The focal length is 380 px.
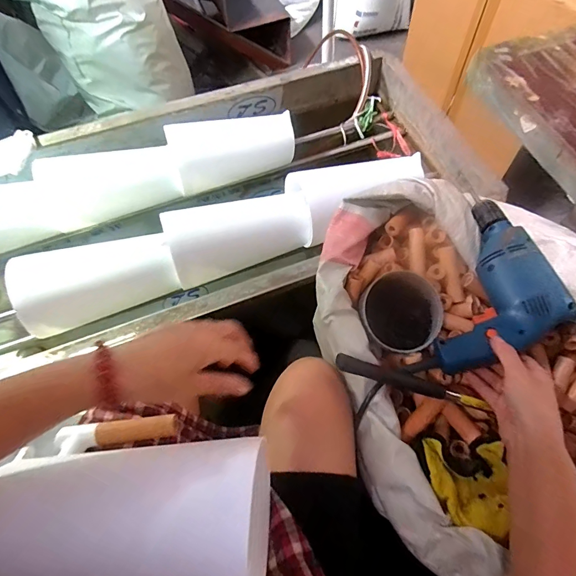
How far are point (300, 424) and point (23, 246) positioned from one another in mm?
611

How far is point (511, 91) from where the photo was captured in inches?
22.21

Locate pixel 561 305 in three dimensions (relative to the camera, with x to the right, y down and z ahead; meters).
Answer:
(0.328, 0.021, 0.445)

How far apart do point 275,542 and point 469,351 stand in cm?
29.8

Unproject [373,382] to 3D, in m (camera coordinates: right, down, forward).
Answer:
(0.104, 0.114, 0.463)

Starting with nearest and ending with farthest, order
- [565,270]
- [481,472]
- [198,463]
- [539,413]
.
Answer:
1. [198,463]
2. [539,413]
3. [481,472]
4. [565,270]

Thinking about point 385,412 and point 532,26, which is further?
point 532,26

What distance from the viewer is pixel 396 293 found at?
21.29 inches

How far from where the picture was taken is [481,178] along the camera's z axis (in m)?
0.702

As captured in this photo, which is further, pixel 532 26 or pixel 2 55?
pixel 2 55

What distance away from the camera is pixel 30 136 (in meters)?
0.712

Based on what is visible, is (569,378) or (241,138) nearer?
(569,378)

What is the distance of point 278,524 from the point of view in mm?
386

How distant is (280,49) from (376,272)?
1.455m

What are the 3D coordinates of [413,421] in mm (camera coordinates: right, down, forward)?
(154, 162, 465)

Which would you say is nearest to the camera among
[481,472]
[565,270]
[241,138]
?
[481,472]

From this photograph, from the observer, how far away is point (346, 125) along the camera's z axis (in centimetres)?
85.7

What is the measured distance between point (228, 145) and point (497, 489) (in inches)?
25.97

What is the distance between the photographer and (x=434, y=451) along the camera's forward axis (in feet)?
1.396

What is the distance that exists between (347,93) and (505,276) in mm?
609

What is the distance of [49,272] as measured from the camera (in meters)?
0.572

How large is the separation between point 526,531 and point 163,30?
4.564 feet

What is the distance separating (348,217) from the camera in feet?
1.744
